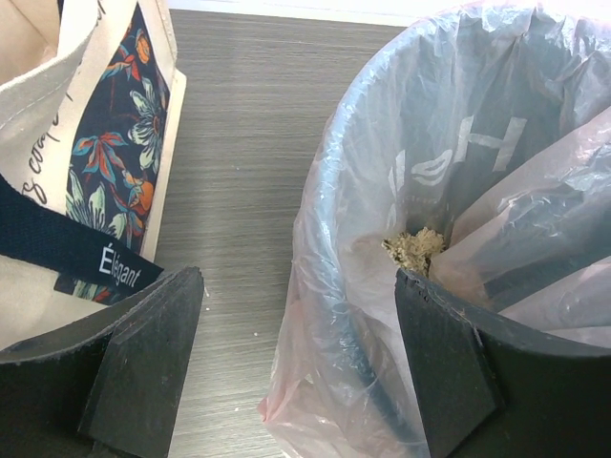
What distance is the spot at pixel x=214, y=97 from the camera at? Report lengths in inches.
Around 17.9 inches.
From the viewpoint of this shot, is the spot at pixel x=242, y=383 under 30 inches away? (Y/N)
Y.
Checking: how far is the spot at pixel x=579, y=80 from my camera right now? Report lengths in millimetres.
Around 199 millimetres.
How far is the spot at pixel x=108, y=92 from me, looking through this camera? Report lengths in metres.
Around 0.274 metres.
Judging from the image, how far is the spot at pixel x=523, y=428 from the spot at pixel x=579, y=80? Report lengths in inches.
Around 8.1 inches.
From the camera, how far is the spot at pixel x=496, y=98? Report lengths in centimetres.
Around 23.0 centimetres.
